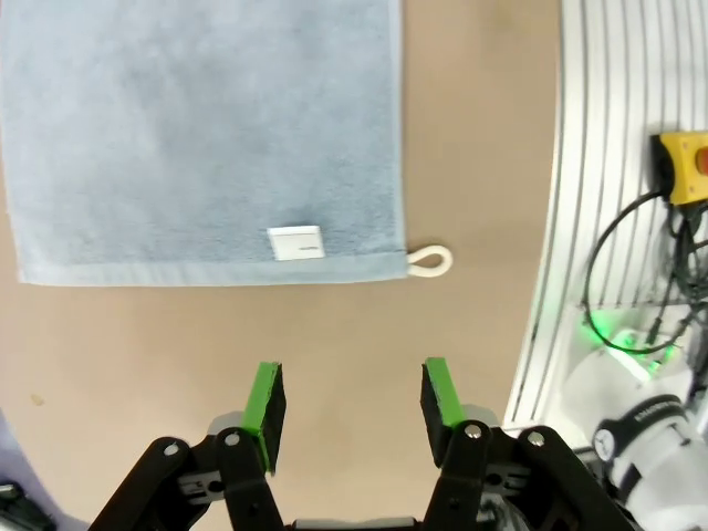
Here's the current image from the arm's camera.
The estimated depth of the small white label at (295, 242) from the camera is 0.268 m.
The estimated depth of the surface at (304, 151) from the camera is 0.247 m.
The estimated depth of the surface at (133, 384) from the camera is 0.319 m.
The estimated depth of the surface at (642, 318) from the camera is 0.430 m.
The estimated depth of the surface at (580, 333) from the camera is 0.446 m.
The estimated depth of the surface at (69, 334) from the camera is 0.303 m.
